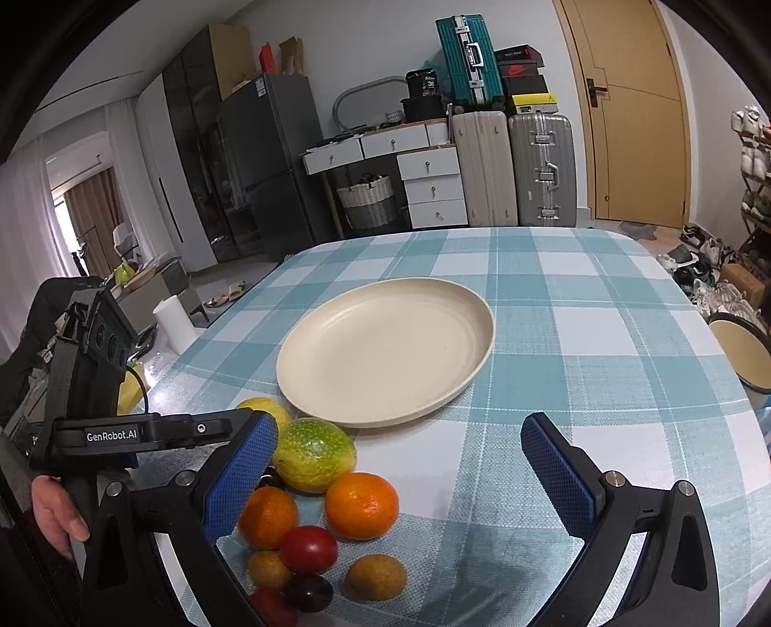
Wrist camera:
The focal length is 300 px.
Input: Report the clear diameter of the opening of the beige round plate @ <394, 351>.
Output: 191 mm.
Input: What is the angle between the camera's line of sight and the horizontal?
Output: 31 degrees.
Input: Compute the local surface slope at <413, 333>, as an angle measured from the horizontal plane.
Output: 1 degree.
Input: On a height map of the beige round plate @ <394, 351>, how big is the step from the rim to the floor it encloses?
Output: 23 mm.
